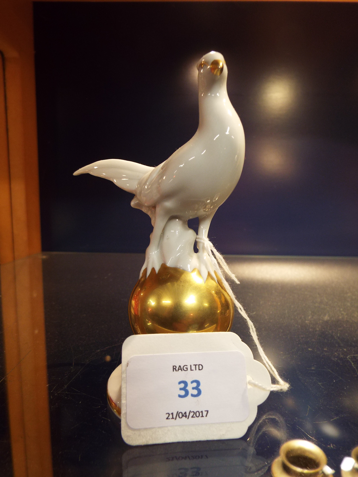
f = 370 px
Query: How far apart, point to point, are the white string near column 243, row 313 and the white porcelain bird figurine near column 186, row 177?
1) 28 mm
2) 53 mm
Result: 2
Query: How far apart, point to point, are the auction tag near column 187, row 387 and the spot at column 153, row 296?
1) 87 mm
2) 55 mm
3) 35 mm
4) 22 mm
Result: 3
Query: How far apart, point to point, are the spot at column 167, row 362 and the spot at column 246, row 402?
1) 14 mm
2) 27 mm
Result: 2
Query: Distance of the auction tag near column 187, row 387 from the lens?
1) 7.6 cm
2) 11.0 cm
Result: 2
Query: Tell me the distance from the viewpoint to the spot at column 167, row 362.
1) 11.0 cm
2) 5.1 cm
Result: 1
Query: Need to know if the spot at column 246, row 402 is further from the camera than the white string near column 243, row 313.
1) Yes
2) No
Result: 2
